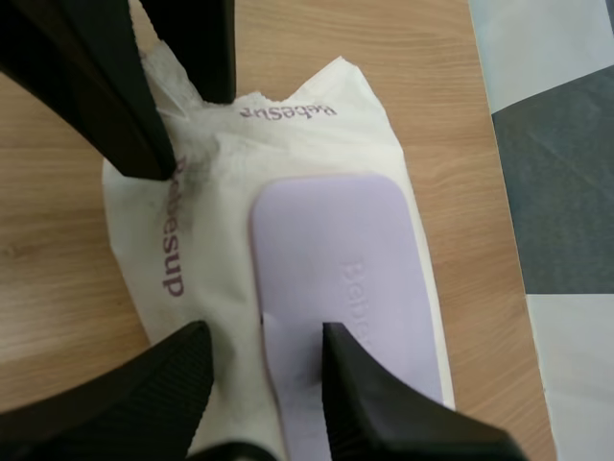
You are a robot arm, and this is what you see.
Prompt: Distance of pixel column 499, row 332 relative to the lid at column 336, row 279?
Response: 0.218 meters.

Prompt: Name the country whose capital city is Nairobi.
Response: Nairobi is the capital city of Kenya.

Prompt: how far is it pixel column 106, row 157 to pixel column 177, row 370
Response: 0.080 meters.

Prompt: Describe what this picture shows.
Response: Black gripper fingers surround a white soft packet with a pale purple plastic lid, lying on a wood-grain surface beside a patch of grey and white squares.

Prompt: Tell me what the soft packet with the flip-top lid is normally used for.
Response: It is normally used to hold wet wipes and keep them moist until they are pulled out.

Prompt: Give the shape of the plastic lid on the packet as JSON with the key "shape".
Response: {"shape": "rounded rectangle"}

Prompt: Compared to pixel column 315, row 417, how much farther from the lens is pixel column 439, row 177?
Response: 0.155 meters.

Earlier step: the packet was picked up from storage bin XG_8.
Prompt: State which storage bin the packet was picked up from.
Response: The packet was picked up from storage bin XG_8.

